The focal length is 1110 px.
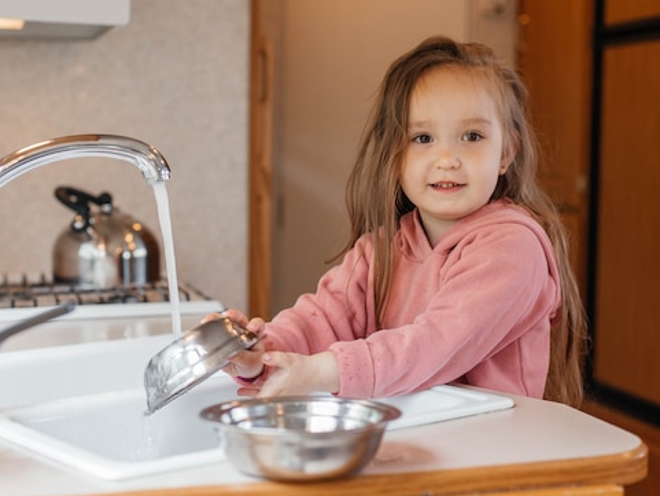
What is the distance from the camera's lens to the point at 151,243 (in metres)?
2.18

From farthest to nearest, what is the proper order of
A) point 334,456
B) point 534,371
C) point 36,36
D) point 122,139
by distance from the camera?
1. point 36,36
2. point 534,371
3. point 122,139
4. point 334,456

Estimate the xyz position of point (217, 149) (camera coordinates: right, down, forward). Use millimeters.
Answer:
(-253, -222, 2512)

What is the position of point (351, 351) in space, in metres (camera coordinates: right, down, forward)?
(0.02, 0.11, 1.15)

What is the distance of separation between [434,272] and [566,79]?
2.08 meters

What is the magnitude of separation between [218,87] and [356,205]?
1045 millimetres

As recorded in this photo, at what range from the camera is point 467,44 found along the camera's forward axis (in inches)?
58.0

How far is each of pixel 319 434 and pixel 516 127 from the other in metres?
0.78

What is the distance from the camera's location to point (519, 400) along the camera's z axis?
3.68ft

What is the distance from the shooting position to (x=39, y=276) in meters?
2.36

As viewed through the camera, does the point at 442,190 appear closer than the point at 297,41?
Yes

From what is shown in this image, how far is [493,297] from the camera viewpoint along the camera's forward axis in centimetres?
125

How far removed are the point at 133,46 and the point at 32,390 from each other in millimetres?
1217

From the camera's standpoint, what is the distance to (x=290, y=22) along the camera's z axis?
345 cm

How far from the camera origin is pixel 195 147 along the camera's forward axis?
98.5 inches

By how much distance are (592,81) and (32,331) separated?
2.04 meters

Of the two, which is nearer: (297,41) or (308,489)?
(308,489)

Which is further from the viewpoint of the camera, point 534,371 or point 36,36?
point 36,36

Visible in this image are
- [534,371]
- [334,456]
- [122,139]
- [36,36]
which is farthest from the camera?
[36,36]

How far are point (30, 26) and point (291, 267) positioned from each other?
149 centimetres

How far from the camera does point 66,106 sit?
2.43m

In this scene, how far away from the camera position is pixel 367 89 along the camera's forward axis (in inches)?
140

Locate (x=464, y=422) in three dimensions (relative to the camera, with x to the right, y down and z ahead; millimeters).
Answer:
(124, 161, 1027)
